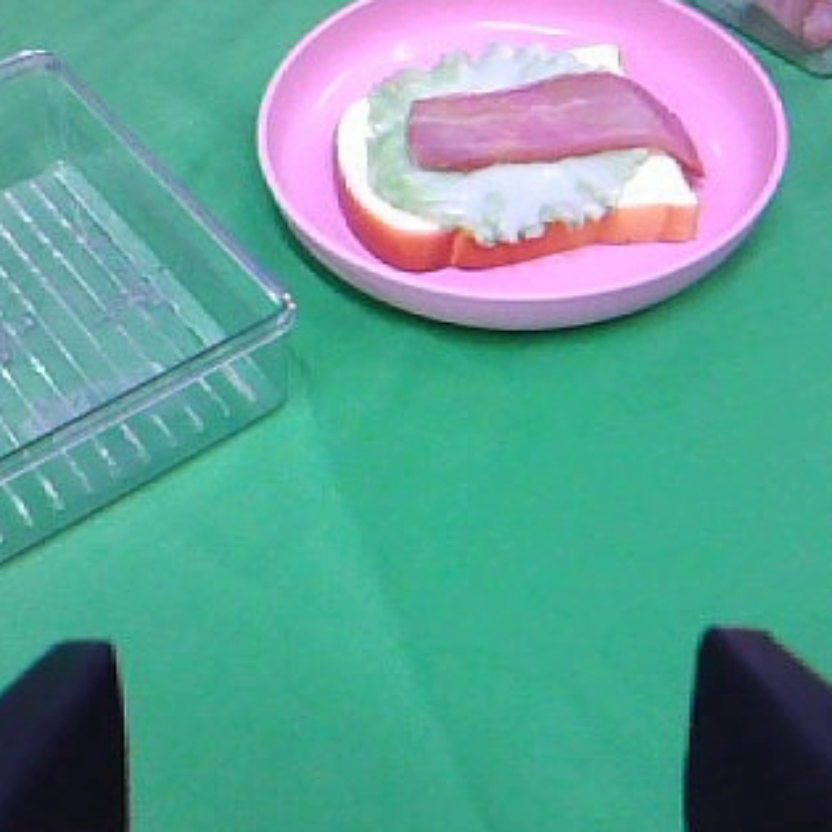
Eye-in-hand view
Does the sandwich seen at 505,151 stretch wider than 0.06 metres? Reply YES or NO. YES
